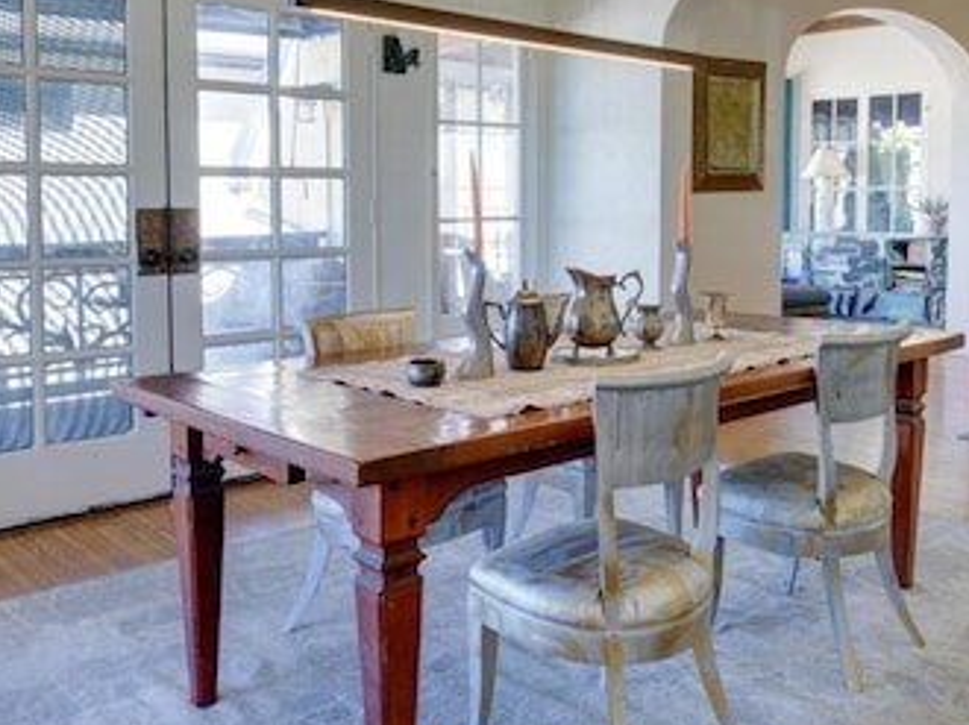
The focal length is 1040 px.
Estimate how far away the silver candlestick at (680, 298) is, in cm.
300.2
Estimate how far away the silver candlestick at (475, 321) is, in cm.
247.7
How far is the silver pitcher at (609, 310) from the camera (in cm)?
275.4
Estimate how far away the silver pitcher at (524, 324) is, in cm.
259.6
